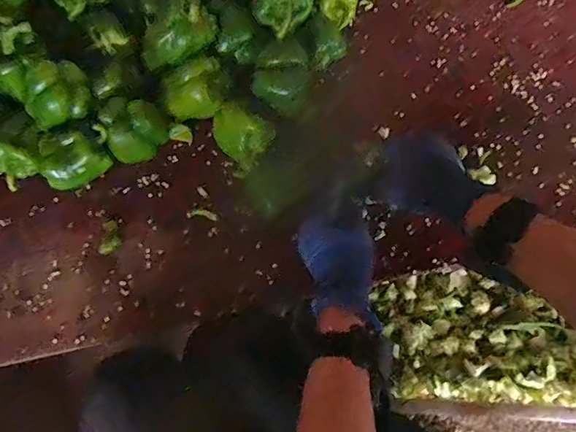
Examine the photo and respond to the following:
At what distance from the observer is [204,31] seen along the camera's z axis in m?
0.51

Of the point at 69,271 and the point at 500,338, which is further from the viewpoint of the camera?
the point at 500,338

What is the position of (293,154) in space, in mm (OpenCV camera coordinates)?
(7, -74, 534)

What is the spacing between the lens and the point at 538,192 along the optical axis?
21.25 inches

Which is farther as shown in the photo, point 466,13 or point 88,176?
point 466,13

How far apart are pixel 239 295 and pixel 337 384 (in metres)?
0.16

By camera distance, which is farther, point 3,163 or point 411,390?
point 411,390

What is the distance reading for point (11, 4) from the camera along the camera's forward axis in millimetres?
514

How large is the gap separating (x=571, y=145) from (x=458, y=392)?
17.01 inches

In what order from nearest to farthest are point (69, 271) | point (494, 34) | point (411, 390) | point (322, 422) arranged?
point (322, 422)
point (69, 271)
point (494, 34)
point (411, 390)

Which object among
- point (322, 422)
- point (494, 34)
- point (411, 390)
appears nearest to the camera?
point (322, 422)

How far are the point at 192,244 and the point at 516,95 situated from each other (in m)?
0.46

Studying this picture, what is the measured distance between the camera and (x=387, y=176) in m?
0.54

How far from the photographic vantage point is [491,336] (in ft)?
2.61

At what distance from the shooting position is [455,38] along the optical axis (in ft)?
2.05

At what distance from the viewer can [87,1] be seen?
0.55m

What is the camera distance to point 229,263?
1.668 feet

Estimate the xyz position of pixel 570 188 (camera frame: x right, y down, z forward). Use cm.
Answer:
(34.6, -3.3, 54.3)

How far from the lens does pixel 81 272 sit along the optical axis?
1.657 feet

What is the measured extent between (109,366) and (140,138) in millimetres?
255

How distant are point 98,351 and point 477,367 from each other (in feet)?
2.03

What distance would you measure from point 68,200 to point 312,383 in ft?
1.19

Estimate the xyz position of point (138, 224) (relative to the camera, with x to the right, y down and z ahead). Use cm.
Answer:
(-17.7, 1.0, 52.5)
